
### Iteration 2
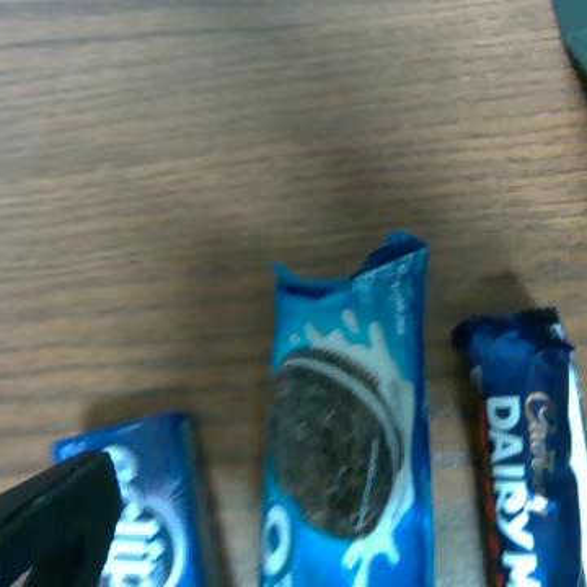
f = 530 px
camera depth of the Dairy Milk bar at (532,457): 145 mm

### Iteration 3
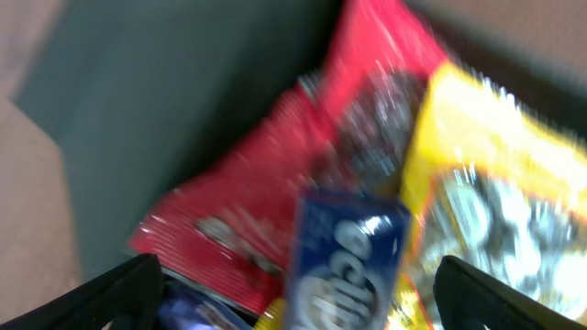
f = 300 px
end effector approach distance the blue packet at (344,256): 10 mm
